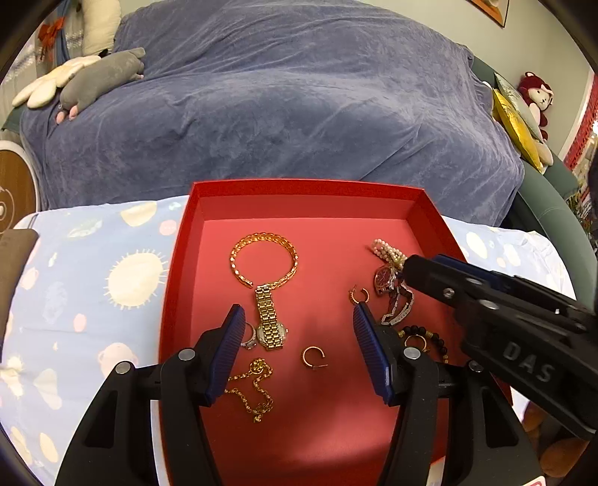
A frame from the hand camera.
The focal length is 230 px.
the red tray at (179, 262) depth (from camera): 150 mm
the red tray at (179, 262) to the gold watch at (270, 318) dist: 78 mm
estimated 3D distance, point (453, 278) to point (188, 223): 185 mm
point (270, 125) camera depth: 546 mm
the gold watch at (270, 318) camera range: 165 mm
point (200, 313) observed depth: 167 mm
